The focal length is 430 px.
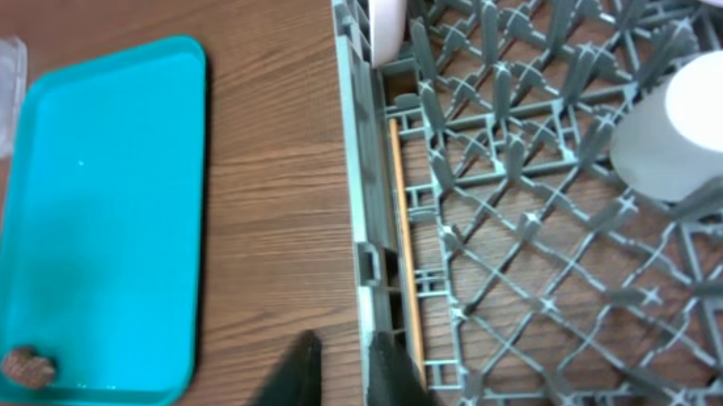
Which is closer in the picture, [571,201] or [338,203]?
[571,201]

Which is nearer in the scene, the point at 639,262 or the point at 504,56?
the point at 639,262

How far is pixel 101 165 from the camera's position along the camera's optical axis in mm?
508

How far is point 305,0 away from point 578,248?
374 millimetres

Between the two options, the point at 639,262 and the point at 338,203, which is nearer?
the point at 639,262

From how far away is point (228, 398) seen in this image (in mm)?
393

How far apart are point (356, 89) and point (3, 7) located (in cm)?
70.0

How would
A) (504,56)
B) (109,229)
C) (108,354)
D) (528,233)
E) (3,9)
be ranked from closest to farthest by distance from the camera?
(528,233)
(504,56)
(108,354)
(109,229)
(3,9)

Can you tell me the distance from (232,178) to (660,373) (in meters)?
0.400

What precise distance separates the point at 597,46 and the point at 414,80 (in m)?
0.149

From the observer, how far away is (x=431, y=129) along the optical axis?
0.372 meters

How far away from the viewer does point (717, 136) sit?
22.6 centimetres

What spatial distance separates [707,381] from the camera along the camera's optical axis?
289 millimetres

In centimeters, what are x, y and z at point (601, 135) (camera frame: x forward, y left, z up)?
(26.9, -14.9, 4.2)

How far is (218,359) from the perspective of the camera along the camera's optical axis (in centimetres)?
40.5

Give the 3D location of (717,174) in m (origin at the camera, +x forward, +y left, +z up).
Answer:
(0.246, -0.200, 0.016)

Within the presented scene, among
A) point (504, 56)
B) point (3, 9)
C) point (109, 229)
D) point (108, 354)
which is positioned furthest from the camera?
point (3, 9)

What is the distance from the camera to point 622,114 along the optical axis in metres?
0.315

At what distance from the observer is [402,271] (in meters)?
0.349

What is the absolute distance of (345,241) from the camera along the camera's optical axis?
0.394m

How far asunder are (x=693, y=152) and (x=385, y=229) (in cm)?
19.0

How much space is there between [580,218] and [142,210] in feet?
1.445

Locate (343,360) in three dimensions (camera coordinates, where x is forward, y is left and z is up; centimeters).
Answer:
(37.0, 1.6, -13.7)
